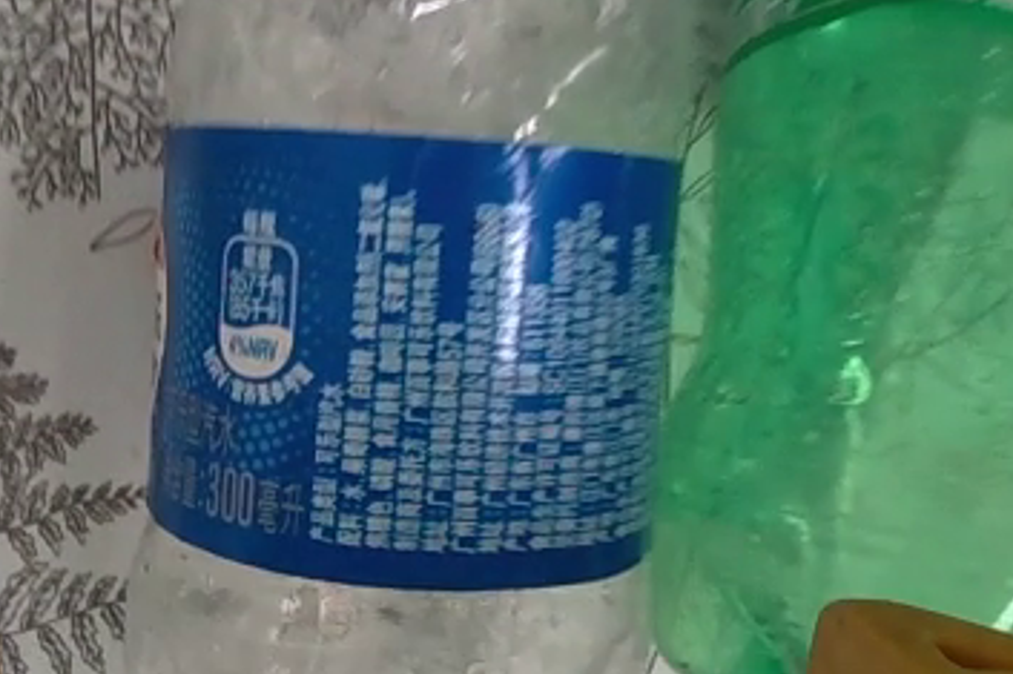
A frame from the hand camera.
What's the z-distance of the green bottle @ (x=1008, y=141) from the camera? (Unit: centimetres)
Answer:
Roughly 11.0 centimetres.
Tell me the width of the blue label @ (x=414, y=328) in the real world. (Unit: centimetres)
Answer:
Roughly 5.0 centimetres.
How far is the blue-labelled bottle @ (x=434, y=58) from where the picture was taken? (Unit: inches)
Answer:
Roughly 4.0 inches.
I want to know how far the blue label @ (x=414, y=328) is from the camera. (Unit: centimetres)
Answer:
Roughly 10.3 centimetres.
